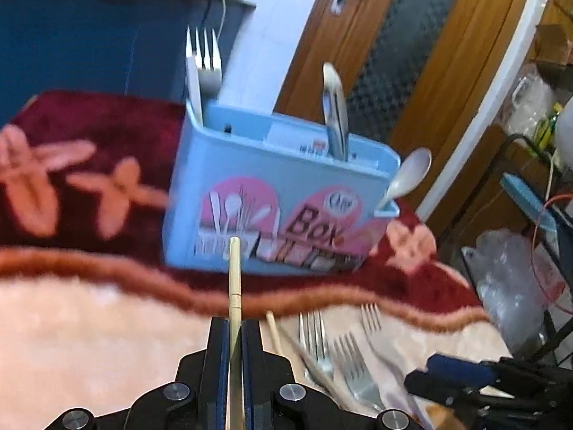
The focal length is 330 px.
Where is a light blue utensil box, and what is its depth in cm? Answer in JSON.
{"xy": [261, 179], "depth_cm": 19.7}
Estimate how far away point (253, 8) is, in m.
1.24
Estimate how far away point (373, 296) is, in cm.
27.7
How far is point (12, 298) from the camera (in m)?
0.17
